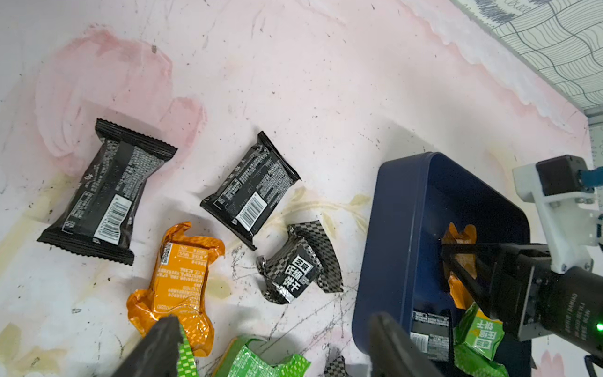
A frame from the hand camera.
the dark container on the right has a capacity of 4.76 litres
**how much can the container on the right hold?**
it can hold 4.76 litres.

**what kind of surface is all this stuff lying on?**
it's all on a pale pinkish-white surface with a faded floral pattern.

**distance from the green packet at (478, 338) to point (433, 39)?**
35.3 centimetres.

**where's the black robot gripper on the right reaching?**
into the dark blue bin

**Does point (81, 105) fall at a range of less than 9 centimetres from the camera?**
No.

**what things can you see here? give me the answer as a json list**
["black packets", "orange packets", "green packets", "dark blue bin", "black and white robot arm", "floral tablecloth"]

